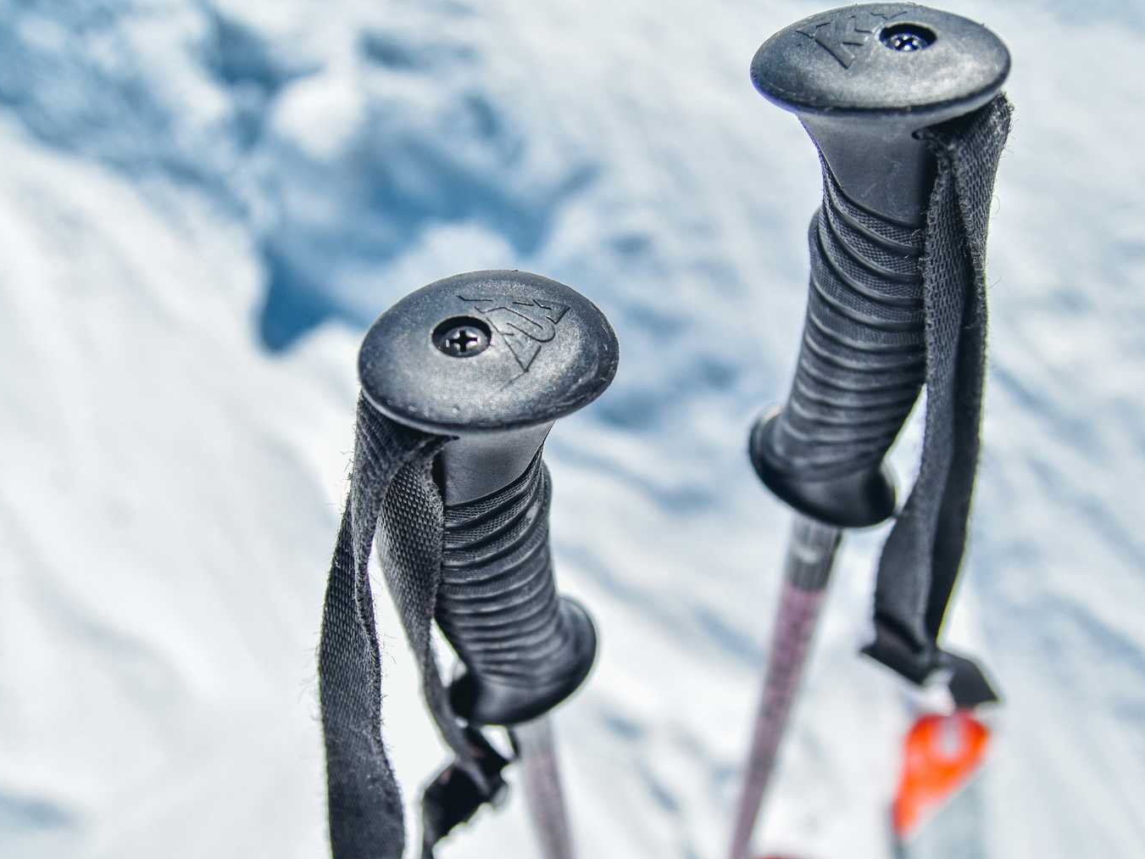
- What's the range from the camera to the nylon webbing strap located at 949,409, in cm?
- approx. 31.5 centimetres
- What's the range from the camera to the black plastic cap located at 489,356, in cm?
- approx. 25.3 centimetres
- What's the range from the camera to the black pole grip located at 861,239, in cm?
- approx. 28.6 centimetres
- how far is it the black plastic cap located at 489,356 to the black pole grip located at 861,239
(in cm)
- approx. 9.2 centimetres
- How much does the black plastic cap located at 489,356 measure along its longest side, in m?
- approx. 0.051 metres
